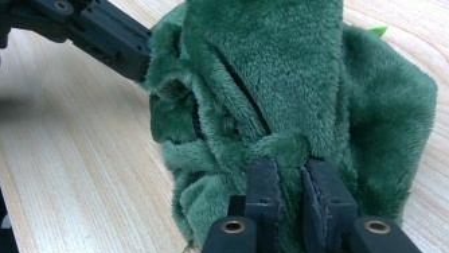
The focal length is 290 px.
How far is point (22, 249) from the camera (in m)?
0.163
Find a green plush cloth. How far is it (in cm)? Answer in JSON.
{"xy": [277, 84], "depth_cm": 9.5}
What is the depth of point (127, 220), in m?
0.160
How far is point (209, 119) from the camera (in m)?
0.101
